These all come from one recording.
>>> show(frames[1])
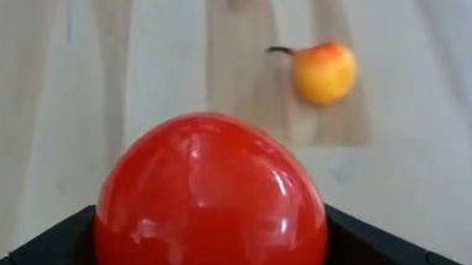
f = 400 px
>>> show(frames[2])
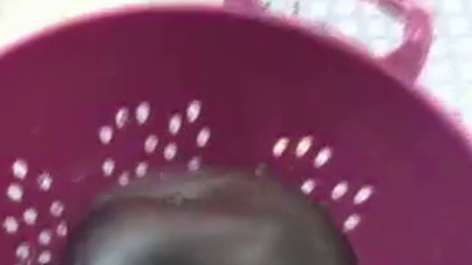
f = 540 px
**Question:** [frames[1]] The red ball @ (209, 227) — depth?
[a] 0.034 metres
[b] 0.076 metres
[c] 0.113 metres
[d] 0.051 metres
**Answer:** [b] 0.076 metres

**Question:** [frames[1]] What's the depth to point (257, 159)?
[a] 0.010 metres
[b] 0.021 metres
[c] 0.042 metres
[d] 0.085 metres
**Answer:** [d] 0.085 metres

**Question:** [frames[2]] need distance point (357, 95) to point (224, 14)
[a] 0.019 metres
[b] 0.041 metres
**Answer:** [b] 0.041 metres

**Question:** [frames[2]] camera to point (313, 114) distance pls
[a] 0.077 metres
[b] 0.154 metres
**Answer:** [b] 0.154 metres

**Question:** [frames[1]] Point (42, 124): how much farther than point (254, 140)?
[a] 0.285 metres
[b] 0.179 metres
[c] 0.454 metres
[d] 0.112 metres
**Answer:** [d] 0.112 metres

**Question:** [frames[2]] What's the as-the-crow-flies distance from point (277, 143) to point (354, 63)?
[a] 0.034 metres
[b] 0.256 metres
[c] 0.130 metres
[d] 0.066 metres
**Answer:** [a] 0.034 metres

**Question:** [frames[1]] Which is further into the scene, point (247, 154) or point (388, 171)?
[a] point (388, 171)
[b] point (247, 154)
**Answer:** [a] point (388, 171)

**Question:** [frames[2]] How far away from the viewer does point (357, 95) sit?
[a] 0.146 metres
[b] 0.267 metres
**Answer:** [a] 0.146 metres

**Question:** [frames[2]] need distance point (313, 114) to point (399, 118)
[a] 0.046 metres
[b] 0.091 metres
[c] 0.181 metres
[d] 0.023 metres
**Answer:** [d] 0.023 metres

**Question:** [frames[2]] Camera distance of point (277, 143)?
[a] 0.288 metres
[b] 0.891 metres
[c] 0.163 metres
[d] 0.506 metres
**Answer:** [c] 0.163 metres

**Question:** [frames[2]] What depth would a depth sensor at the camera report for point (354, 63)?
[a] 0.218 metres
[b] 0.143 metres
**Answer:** [b] 0.143 metres

